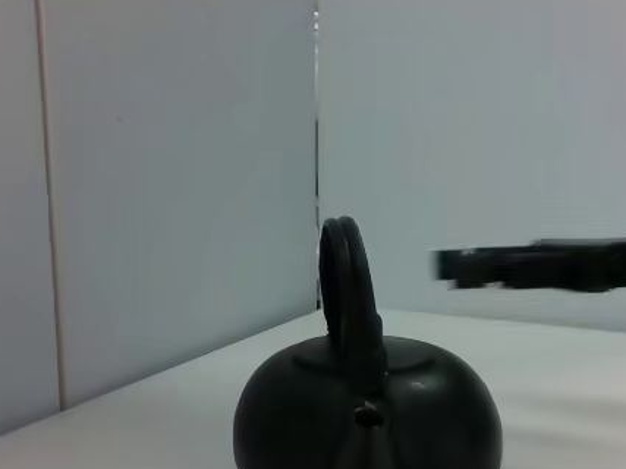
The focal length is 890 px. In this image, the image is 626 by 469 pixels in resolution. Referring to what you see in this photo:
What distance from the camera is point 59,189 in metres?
0.625

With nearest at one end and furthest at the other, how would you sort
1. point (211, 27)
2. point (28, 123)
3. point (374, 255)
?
point (28, 123)
point (211, 27)
point (374, 255)

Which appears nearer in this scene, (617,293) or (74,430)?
(74,430)

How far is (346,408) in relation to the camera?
410 millimetres

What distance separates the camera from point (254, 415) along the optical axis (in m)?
0.437

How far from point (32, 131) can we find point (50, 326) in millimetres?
138

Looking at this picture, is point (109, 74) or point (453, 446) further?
point (109, 74)

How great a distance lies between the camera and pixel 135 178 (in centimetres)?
69.6

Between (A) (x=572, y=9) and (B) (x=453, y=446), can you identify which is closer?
(B) (x=453, y=446)

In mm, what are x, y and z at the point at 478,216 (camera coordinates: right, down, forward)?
(163, -18, 898)

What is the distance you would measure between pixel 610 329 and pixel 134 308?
449 millimetres

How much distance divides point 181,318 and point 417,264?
0.284 metres

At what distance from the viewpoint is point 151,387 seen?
0.692 meters

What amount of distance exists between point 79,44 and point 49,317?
0.196 metres

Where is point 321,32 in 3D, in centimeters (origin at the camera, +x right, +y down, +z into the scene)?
(0.8, -20.9, 94.2)

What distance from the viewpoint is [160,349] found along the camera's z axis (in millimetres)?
738

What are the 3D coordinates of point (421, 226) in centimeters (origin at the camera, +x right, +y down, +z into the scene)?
(11.1, -0.8, 92.5)

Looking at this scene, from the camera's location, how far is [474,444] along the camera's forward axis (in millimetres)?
423

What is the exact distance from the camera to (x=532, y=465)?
1.741 feet

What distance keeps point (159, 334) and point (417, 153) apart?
337 mm

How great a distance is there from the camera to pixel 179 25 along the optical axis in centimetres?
73.3

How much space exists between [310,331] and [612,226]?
0.293m

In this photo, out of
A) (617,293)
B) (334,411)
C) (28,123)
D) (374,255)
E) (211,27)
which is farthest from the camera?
(374,255)
